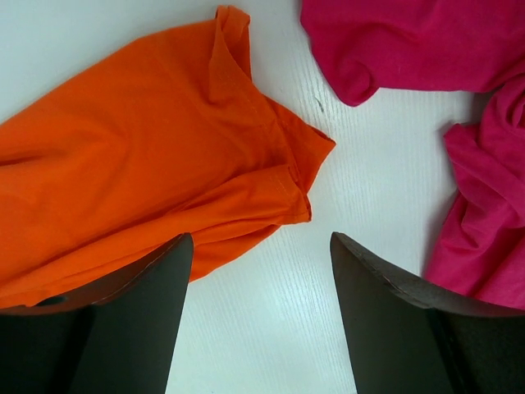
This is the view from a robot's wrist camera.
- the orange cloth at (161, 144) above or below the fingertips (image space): above
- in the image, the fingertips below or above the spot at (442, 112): below
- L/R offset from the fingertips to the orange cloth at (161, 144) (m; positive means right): -0.091
